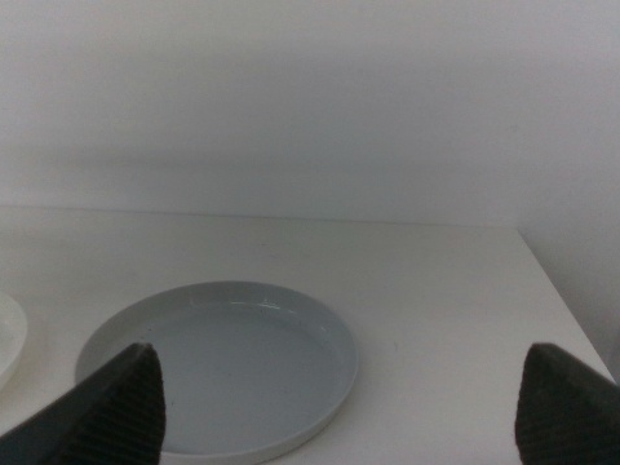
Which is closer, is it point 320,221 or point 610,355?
point 320,221

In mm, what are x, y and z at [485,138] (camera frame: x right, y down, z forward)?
(183, -98, 616)

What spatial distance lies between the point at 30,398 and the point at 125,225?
0.28 m

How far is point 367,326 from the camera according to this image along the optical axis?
0.47 metres

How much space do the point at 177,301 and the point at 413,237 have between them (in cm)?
28.2

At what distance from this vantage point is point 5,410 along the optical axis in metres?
0.36

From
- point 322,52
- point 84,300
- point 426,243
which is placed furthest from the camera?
point 426,243

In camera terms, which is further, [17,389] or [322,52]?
[322,52]

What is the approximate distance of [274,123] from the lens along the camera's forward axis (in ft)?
2.01

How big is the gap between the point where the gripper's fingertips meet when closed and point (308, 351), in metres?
0.31

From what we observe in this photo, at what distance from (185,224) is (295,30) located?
23.4 centimetres

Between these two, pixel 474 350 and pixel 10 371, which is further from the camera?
pixel 474 350

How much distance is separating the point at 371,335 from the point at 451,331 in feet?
0.22

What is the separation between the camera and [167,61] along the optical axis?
59.0cm

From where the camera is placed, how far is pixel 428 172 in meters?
0.63

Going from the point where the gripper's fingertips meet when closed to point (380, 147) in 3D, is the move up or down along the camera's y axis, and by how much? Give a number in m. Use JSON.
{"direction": "up", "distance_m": 0.123}

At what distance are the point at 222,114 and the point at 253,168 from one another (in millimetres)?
67

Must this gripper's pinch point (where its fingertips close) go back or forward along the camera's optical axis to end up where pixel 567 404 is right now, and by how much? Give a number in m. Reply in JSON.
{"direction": "back", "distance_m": 0.020}

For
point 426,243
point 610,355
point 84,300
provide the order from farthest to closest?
point 610,355, point 426,243, point 84,300

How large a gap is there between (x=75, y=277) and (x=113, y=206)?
15.7 cm

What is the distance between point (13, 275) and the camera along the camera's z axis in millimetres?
518

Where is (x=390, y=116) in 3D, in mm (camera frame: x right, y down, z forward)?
(84, -120, 608)

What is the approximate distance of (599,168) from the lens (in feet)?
2.06

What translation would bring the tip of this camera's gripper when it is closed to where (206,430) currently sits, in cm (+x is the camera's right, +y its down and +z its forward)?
(-6.8, 8.6, 22.9)

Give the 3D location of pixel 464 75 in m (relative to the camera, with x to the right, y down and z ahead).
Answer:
(0.154, -0.157, 0.589)

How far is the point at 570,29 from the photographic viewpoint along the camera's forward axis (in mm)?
568

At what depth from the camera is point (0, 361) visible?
15.84 inches
